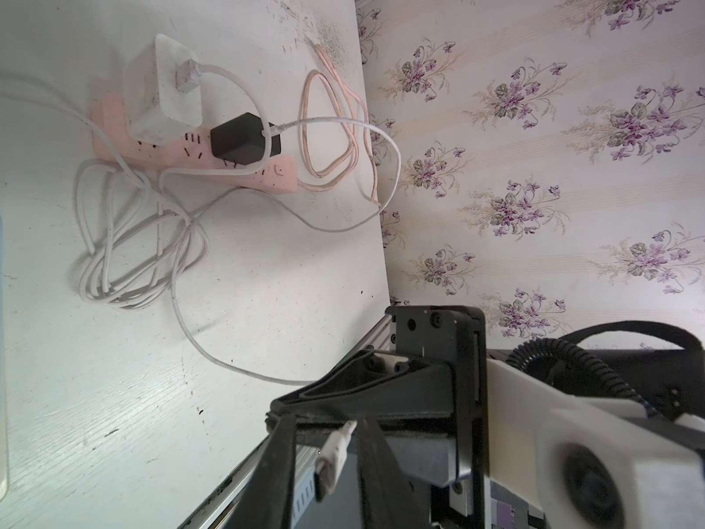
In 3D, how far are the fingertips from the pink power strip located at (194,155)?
10.6 inches.

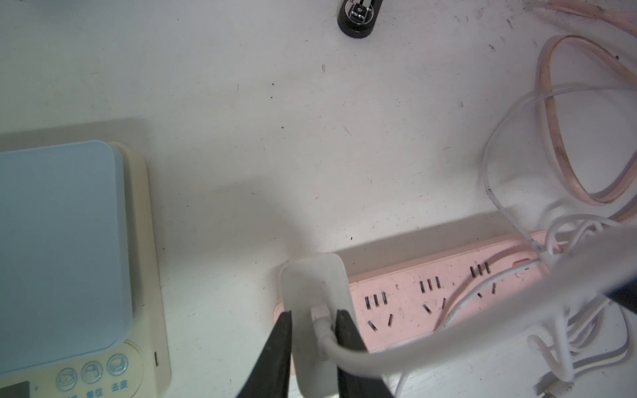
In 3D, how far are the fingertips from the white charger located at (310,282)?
0.6 inches.

